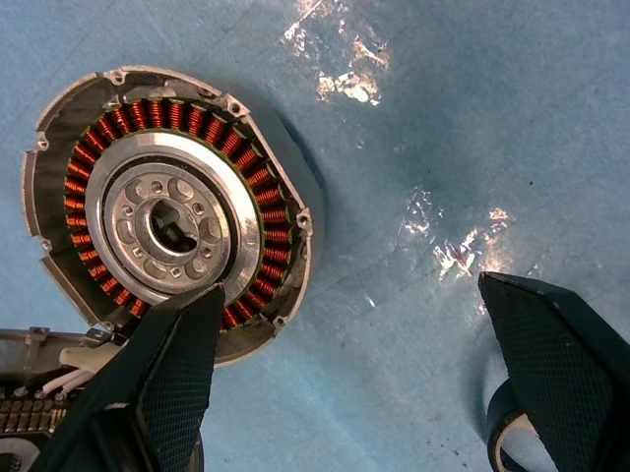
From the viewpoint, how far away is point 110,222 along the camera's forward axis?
123 millimetres

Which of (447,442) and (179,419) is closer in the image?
(179,419)

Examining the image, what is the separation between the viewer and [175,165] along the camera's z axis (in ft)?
0.370

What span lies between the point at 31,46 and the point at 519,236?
18.1 cm

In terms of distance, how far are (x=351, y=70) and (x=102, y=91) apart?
7.4 cm

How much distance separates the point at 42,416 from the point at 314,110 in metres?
0.121

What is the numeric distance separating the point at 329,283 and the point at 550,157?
83 millimetres

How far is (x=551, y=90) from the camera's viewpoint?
0.110 metres

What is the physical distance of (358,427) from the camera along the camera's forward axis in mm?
171

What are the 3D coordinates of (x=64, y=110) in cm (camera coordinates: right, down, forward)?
(-7.3, -3.8, 11.2)

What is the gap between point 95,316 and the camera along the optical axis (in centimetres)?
13.3

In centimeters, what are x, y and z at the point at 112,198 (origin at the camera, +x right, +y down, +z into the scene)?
(-6.3, -1.3, 12.0)

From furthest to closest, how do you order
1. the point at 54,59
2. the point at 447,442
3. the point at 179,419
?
1. the point at 447,442
2. the point at 54,59
3. the point at 179,419

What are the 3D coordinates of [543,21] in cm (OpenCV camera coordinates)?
(6.3, -6.0, 10.6)

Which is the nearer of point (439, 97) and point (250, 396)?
point (439, 97)

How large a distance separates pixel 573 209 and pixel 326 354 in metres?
0.102

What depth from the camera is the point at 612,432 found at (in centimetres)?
6.1

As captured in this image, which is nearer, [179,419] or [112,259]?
[179,419]

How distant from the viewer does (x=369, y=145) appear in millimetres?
128

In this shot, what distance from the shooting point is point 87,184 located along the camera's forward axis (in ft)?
0.399

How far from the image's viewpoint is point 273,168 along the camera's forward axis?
111 mm

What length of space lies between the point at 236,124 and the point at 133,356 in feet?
0.224

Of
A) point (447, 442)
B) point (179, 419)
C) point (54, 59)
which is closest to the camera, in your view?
point (179, 419)
